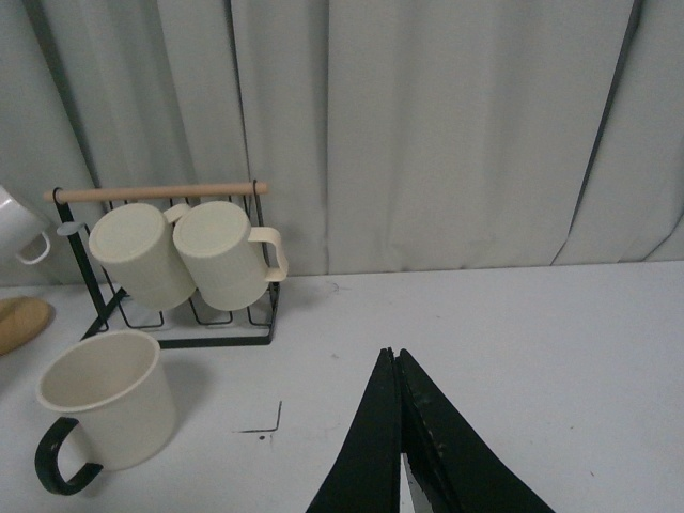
<question>Tell me the distance between the camera and point column 249, row 339. (in cm) A rough figure will do. Tell me briefly.</question>
<answer>It's 50cm away.</answer>
<question>What's the depth of the cup at column 106, row 402 in this frame in cm? A rough figure will do. Tell me briefly.</question>
<answer>Around 32cm.</answer>
<question>At what distance from the camera does point column 311, row 254 appear in cm? A rough figure will do. Tell me briefly.</question>
<answer>It's about 61cm away.</answer>
<question>Distance of point column 388, row 255 from the lens in cm? A rough figure will do. Tell me briefly.</question>
<answer>The depth is 62cm.</answer>
<question>What's the distance from my viewpoint to point column 232, row 24 in cm? A rough figure will do. Tell me briefly.</question>
<answer>43cm.</answer>
